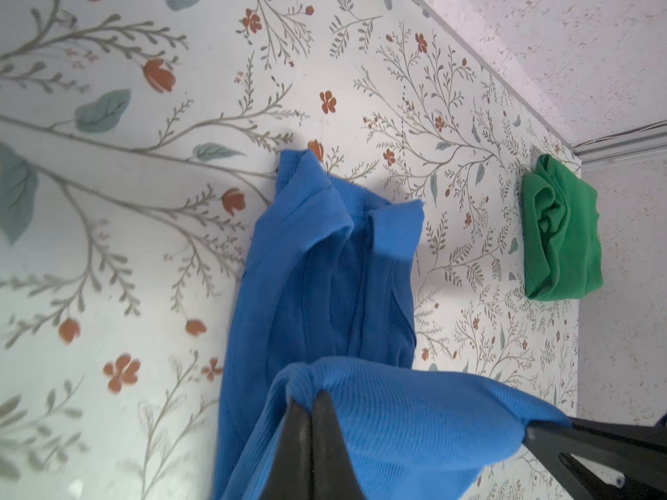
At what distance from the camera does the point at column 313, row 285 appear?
around 18.8 centimetres
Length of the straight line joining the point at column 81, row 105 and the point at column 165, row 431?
around 16.1 centimetres
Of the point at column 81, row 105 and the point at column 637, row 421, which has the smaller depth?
the point at column 81, row 105
